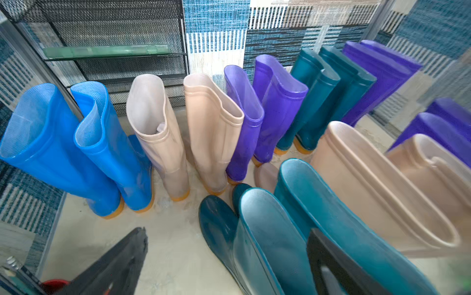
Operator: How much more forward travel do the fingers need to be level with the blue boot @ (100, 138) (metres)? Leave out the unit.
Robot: 0.136
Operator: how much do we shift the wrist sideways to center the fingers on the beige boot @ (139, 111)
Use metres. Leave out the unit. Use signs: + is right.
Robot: -0.141
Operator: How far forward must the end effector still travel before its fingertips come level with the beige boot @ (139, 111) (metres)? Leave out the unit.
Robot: 0.196
